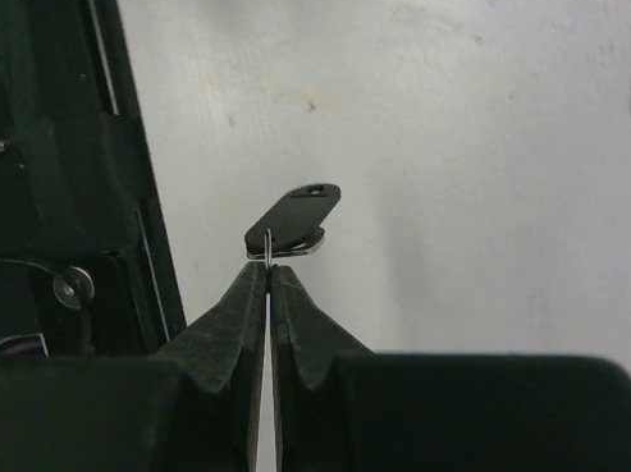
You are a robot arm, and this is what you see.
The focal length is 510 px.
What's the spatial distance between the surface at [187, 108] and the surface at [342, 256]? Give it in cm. 13.4
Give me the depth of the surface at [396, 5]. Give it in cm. 28.5
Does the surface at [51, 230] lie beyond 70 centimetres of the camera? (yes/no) No.
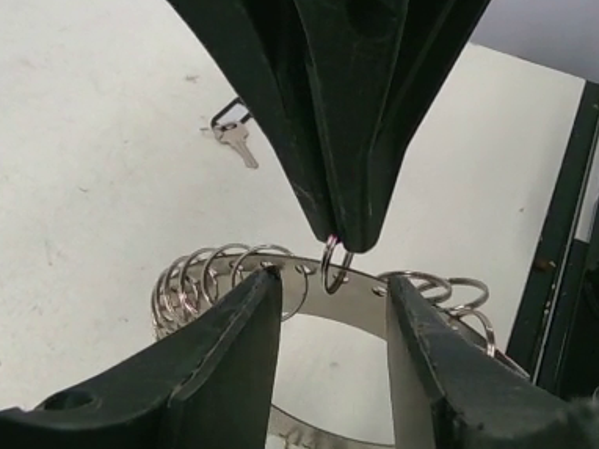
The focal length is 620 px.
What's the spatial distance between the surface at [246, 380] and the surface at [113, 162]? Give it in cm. 40.3
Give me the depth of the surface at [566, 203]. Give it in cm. 46.3
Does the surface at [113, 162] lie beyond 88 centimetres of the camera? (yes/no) No.
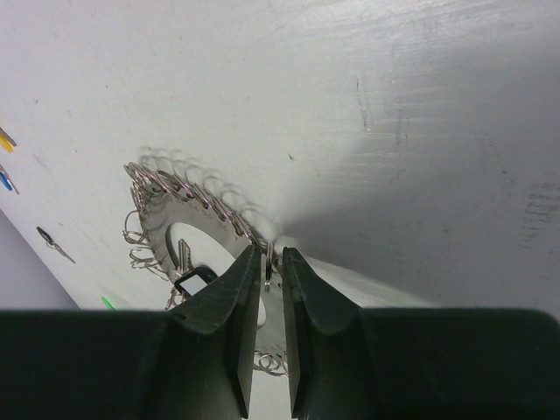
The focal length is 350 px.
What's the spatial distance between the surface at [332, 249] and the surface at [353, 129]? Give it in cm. 5.5
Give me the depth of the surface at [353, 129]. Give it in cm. 10.2
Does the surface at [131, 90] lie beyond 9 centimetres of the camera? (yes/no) Yes.
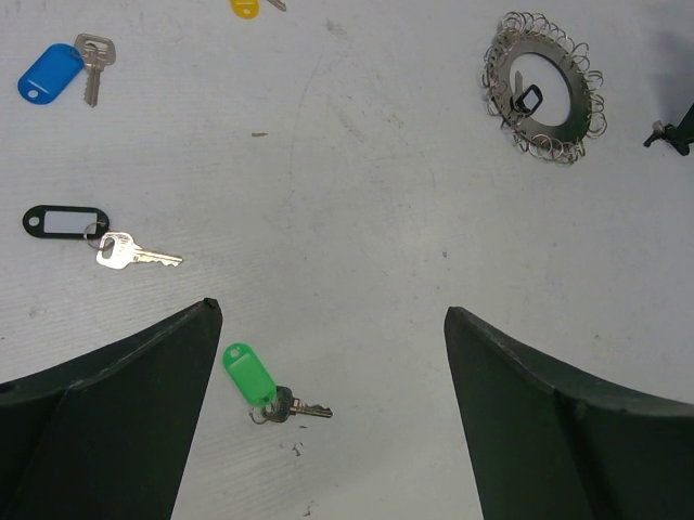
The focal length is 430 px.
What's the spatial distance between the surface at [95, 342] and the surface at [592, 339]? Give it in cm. 43.2
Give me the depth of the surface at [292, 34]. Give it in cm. 35.8
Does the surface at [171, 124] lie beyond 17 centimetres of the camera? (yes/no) Yes.
